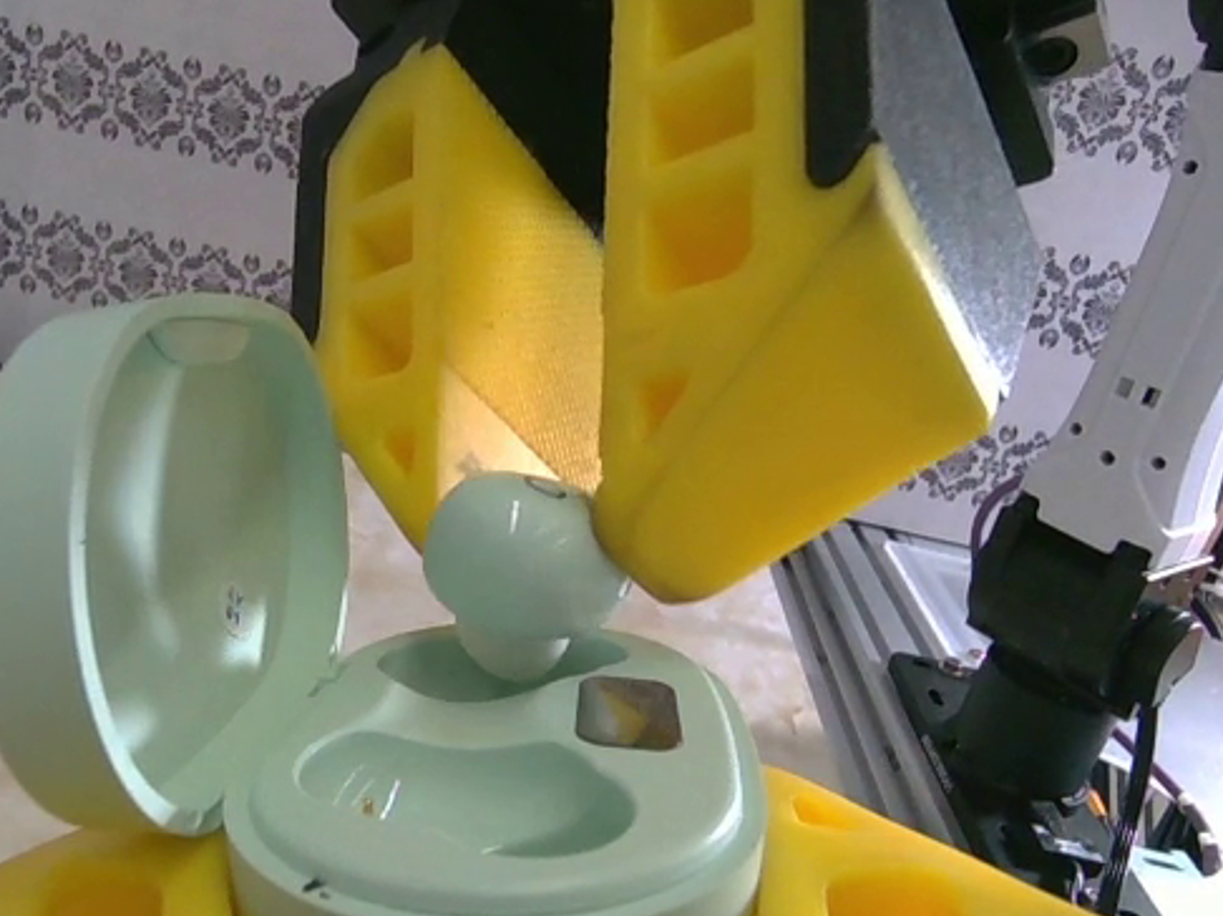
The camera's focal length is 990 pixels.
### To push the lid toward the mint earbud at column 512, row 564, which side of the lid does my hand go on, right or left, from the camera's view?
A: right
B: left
B

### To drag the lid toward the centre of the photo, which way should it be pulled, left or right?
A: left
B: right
B

